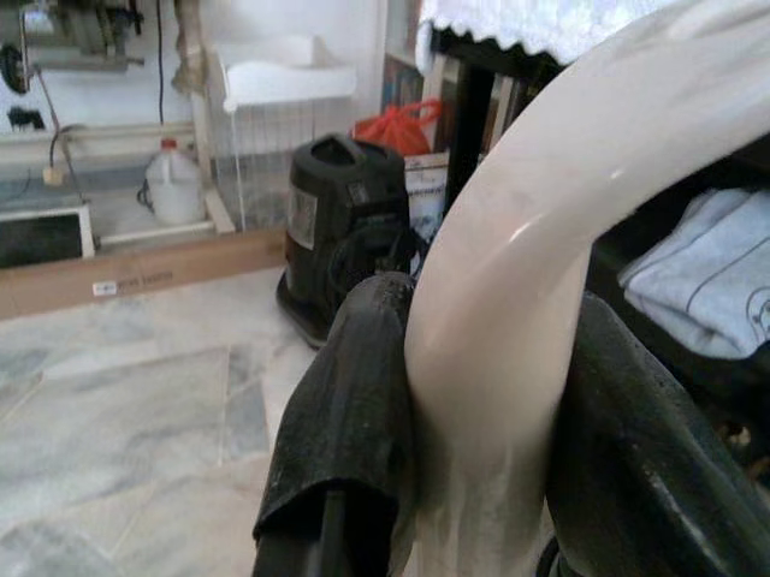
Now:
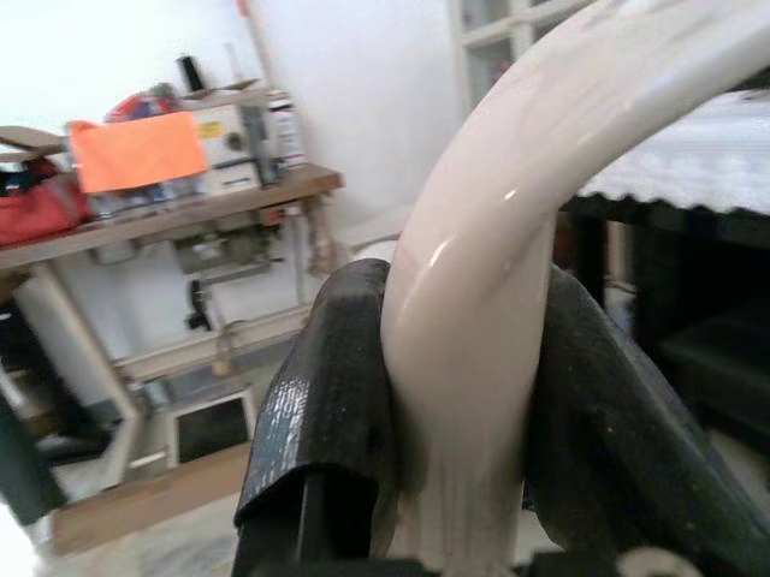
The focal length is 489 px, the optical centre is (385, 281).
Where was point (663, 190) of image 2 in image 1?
[557, 45]
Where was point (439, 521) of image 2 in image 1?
moved
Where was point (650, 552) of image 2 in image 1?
out of view
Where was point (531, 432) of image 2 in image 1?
on the gripper
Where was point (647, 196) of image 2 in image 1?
[541, 50]
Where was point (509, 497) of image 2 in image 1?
on the gripper
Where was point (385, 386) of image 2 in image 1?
on the gripper
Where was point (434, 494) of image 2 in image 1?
moved
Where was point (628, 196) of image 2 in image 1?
[524, 49]
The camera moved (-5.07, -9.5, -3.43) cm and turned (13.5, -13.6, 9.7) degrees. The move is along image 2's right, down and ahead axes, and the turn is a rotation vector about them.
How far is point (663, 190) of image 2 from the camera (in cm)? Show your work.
In image 1: (557, 45)
Lens distortion: small
Corrected for the turn = (557, 45) rotated by (-13.5, 13.6, -9.7) degrees = (643, 123)
Disparity in y = 123 - 190 = -67 px
Pixels from centre = 123 - 281 = -158 px
Depth = (focal length * move down - pixels from centre * move ahead) / disparity = (489 * (-9.5) - (-158) * (-3.43)) / (-67) = (-4645.5 - 541.94) / (-67) = -5187.44 / (-67) = 77.4 cm
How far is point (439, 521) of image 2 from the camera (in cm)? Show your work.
In image 1: it moved, so can't triangulate
Depth by eye ~ 7.3 cm
